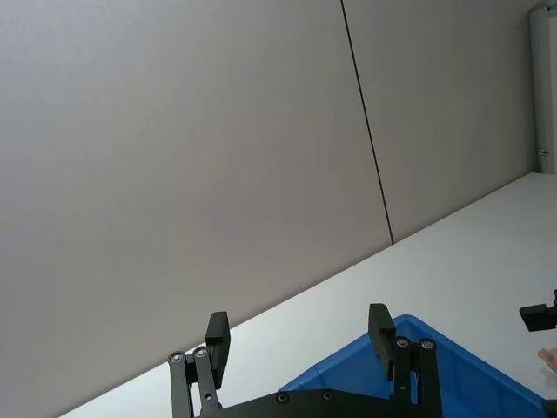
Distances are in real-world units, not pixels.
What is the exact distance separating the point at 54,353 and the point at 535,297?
65.0 centimetres

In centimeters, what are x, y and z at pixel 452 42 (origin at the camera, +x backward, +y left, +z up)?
(-64.9, -33.0, 30.8)

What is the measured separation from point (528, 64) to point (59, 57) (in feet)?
2.858

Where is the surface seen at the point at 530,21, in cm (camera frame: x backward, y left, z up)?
(-69.7, -51.3, 37.4)

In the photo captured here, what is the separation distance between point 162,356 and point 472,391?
427mm

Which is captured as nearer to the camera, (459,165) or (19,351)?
(19,351)

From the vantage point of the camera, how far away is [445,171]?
27.55 inches

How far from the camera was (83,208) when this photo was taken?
17.95 inches

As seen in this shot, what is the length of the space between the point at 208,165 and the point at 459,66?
1.730 feet

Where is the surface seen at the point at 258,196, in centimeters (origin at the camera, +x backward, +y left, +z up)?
(-55.3, 3.5, 1.2)

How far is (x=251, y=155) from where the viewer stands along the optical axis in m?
0.538

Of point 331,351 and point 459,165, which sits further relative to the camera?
point 459,165

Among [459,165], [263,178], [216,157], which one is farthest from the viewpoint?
[459,165]

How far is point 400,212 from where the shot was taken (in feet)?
2.218

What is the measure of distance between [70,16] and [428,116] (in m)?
0.600

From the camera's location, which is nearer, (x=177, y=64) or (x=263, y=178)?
(x=177, y=64)

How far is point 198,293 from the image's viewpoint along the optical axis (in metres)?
0.539

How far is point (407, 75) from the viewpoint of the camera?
626 millimetres

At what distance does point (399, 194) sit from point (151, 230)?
45.7cm

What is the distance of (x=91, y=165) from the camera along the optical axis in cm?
45.3

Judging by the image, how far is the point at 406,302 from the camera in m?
0.506

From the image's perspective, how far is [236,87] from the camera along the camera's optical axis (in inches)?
20.16

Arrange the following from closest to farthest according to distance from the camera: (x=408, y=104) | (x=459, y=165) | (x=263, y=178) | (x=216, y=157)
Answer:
1. (x=216, y=157)
2. (x=263, y=178)
3. (x=408, y=104)
4. (x=459, y=165)
